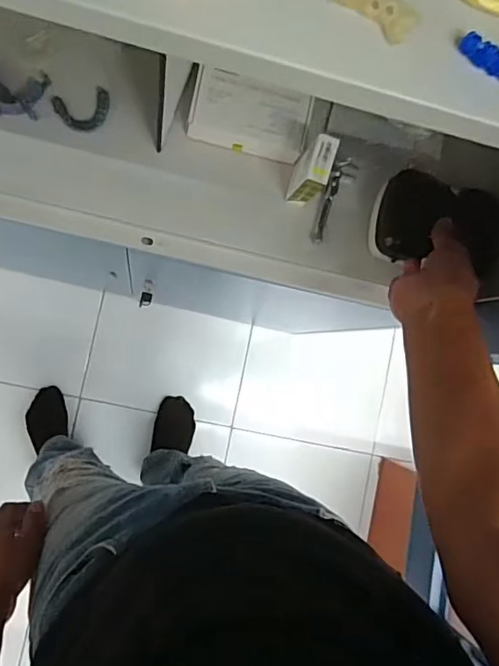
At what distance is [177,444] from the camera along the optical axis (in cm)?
130.5

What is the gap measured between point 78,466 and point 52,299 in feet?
2.262

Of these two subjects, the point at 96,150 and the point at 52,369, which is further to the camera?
the point at 52,369

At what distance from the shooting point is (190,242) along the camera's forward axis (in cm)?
64.3

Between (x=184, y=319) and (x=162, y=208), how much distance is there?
2.314 feet

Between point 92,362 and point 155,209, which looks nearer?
point 155,209

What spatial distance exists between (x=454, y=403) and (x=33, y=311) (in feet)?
3.913

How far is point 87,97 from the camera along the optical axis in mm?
595

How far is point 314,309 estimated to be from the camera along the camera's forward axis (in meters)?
1.369

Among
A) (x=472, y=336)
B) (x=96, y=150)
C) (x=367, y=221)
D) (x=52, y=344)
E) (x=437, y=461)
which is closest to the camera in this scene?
(x=437, y=461)

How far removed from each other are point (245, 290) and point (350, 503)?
0.602 m

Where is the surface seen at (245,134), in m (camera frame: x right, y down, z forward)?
(-0.005, -0.234, 0.617)

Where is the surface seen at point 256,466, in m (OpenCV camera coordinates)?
(0.017, 0.341, 1.365)

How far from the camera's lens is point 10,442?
4.607 feet

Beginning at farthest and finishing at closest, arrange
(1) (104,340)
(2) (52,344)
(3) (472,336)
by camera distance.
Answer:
(2) (52,344)
(1) (104,340)
(3) (472,336)

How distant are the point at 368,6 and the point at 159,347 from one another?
43.37 inches

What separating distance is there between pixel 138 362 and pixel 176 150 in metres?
0.750

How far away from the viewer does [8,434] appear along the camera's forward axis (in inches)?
55.18

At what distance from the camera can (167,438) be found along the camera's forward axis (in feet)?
4.273

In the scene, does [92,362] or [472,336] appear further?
[92,362]

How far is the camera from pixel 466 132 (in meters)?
0.271

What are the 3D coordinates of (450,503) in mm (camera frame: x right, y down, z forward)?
(143, 122, 393)

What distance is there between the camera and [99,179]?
1.948ft
